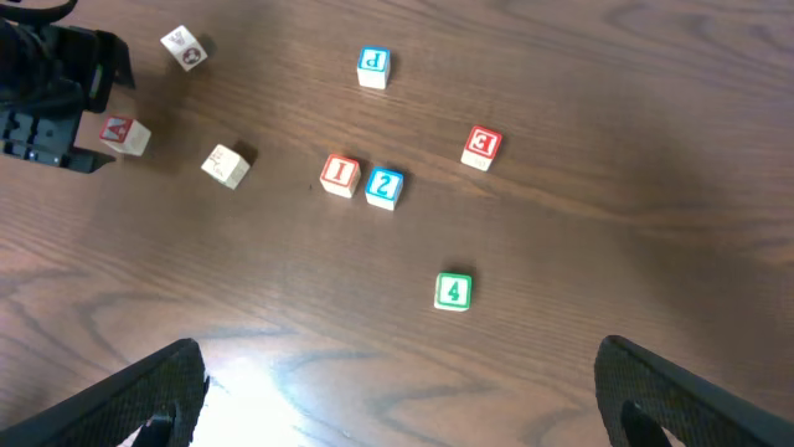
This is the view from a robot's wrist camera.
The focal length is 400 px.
Planning a pinch grasp on the white-and-green cube at pixel [453, 284]: how wide is it (cm)? Round it.
3 cm
What depth would a depth sensor at the camera report for the white-and-green cube at pixel [453, 284] (cm)? Round it.
37 cm
What depth does the camera see the blue-faced cube at pixel [385, 186] at (cm)? Round it.
39 cm
Find the depth of the wooden cube at pixel [225, 165]. (in cm) Round it.
40 cm
Am I right that the blue-faced cube at pixel [385, 186] is wider than 1 cm?
Yes
